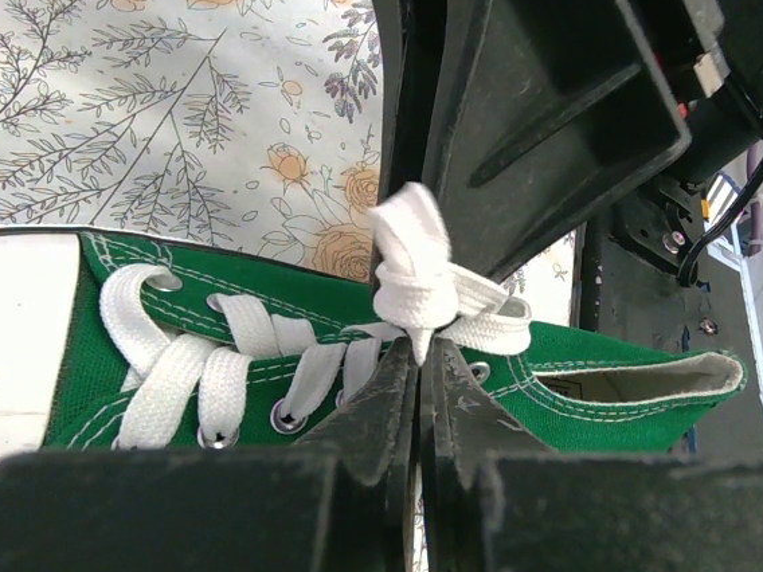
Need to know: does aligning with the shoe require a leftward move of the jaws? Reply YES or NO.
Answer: YES
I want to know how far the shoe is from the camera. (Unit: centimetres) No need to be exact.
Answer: 13 centimetres
